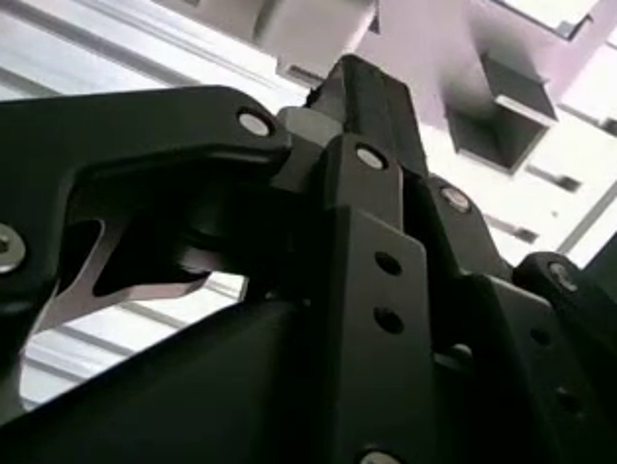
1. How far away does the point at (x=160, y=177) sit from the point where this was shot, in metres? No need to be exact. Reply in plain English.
The point at (x=160, y=177) sits 0.10 m from the camera.
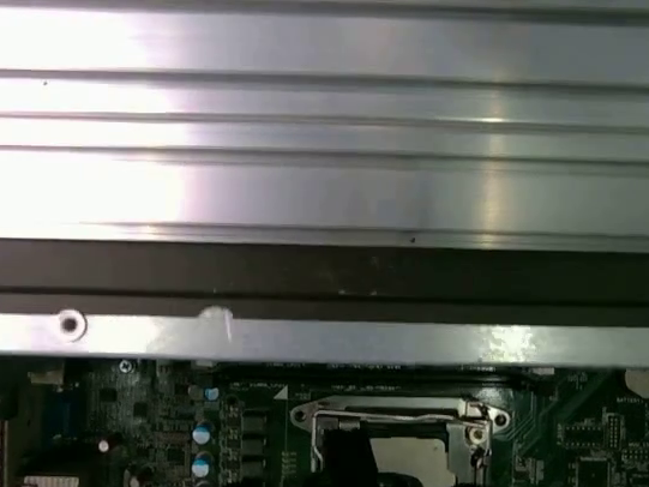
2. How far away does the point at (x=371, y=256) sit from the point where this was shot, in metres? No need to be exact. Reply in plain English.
The point at (x=371, y=256) sits 0.07 m from the camera.
